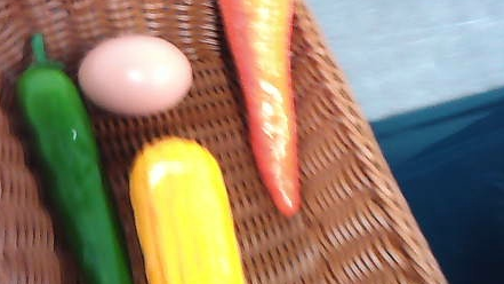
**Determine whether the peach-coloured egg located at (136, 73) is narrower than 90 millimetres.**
Yes.

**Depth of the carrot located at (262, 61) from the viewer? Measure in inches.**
11 inches.

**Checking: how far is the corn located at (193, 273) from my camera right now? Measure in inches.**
9 inches.

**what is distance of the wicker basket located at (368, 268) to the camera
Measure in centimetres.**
28 centimetres.

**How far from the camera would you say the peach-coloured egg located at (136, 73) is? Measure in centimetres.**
28 centimetres.

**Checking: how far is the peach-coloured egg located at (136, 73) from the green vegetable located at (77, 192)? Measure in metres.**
0.07 metres.

